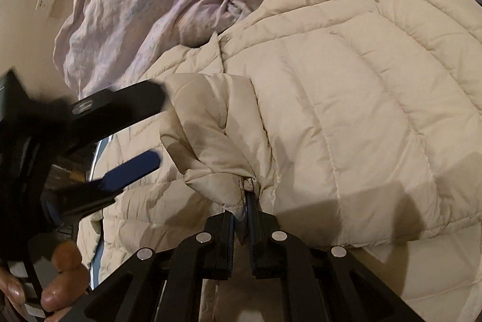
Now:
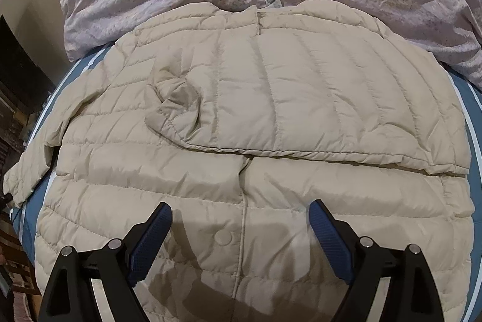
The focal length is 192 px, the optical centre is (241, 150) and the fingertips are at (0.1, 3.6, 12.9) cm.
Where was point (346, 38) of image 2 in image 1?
[326, 24]
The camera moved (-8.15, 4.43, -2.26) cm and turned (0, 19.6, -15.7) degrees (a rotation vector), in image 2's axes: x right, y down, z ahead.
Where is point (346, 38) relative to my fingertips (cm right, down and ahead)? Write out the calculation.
In image 1: (326, 24)
Lens distortion: too large to triangulate
Depth by eye ≈ 17.4 cm
Right of the camera ≈ 12.6 cm
Down from the camera ≈ -13.3 cm
From the fingertips = (right, down, depth) - fingertips = (12.6, -13.3, 17.4) - (0.1, 3.6, 12.9) = (12.5, -16.9, 4.5) cm
Between the fingers? no
